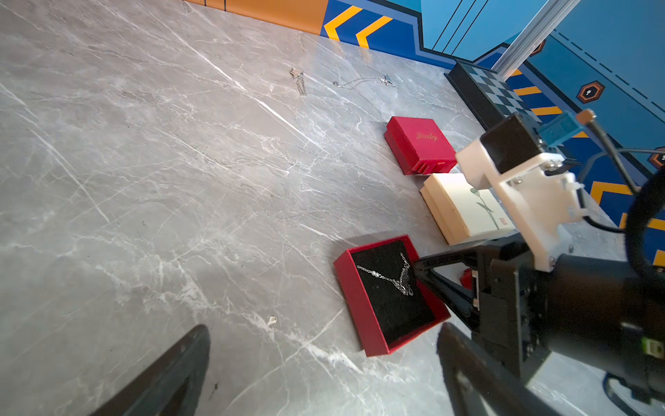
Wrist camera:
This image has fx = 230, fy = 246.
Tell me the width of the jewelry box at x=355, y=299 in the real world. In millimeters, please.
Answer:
75mm
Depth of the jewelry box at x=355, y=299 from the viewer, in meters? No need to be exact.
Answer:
0.21m
